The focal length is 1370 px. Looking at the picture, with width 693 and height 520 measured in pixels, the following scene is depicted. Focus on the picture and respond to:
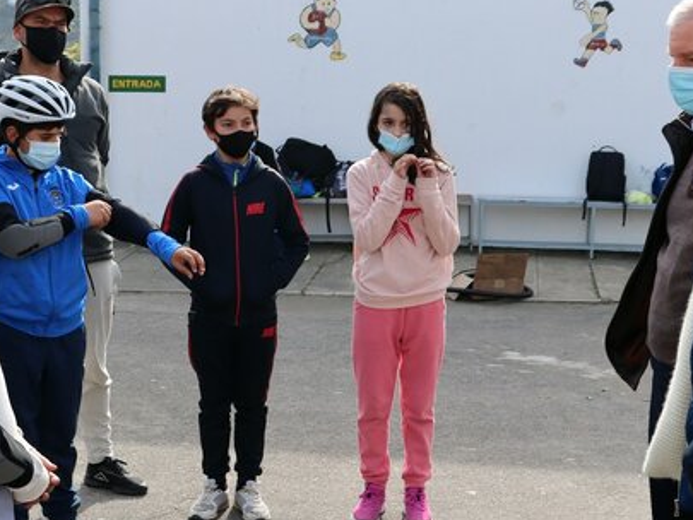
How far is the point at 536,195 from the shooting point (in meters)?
15.2

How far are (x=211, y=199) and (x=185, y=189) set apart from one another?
14 centimetres

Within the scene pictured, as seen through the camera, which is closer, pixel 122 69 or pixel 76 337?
pixel 76 337

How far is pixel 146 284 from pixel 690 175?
9.35 metres

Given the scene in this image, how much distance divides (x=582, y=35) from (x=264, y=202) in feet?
30.5

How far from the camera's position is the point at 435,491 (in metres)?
6.91

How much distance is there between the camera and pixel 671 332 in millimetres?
4183

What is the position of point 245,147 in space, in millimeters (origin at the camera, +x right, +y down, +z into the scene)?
(-475, -523, 6414)

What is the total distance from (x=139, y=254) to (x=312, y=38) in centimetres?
303

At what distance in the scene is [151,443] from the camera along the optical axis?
25.3 ft

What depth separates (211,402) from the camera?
6456 mm

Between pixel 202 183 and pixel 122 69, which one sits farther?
pixel 122 69

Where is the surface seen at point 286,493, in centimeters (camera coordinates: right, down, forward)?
(-30, 117, 681)

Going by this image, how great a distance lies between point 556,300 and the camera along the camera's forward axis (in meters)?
12.7

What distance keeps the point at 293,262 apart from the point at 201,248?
46 centimetres

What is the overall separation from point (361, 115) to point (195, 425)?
7456mm

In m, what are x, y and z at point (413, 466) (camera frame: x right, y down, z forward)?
(0.31, 0.96, 6.36)

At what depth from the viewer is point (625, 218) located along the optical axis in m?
15.1

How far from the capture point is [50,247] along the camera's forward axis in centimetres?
547

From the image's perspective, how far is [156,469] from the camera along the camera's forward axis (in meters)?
7.22
